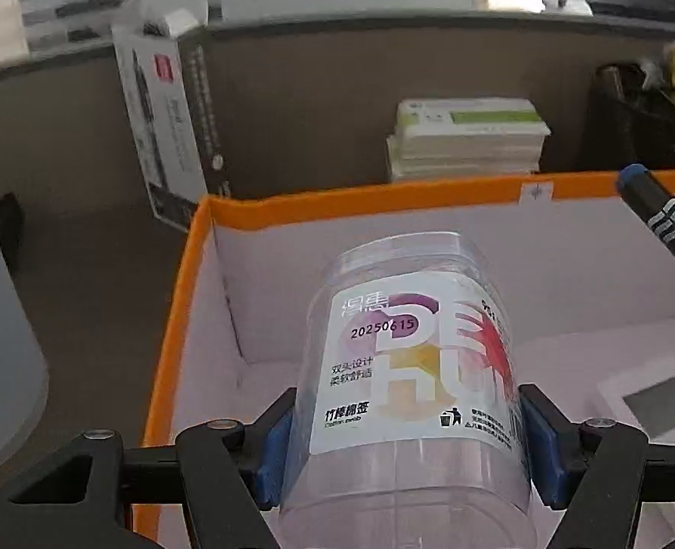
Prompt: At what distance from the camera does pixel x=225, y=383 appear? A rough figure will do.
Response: I'd estimate 0.25 meters.

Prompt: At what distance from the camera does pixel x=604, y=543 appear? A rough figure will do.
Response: I'd estimate 0.06 meters.

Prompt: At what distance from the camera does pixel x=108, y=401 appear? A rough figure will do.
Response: I'd estimate 0.29 meters.

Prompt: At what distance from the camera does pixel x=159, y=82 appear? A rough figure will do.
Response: I'd estimate 0.31 meters.

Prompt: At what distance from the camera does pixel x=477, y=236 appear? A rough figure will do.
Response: I'd estimate 0.24 meters.

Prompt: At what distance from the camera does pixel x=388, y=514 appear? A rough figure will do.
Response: I'd estimate 0.10 meters.

